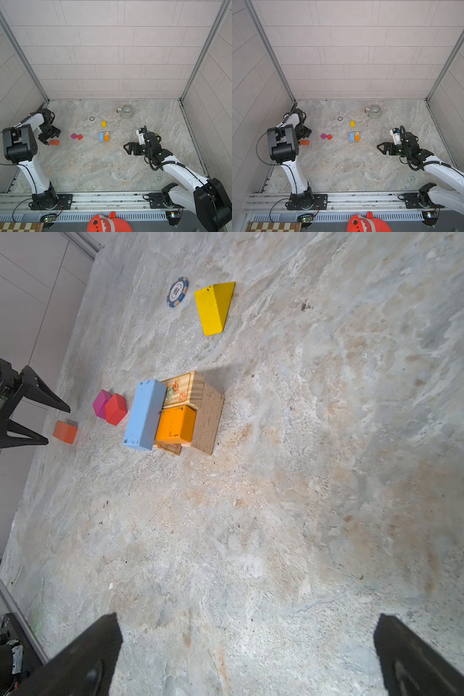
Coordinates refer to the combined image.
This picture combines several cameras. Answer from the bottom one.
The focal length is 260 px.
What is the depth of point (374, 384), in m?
0.185
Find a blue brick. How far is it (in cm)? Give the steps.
Pixel: (145, 415)
Endpoints: (136, 449), (154, 379)
Apparent size = sqrt((154 - 136)**2 + (449 - 379)**2) = 72 px
Physical size ~ 6.3 cm
Distance = focal length * physical size / apparent size = 260 * 6.3 / 72 = 22.8 cm
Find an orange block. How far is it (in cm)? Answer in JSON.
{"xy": [175, 425], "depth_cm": 23.3}
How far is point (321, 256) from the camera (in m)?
0.234
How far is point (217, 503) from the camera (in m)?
0.245
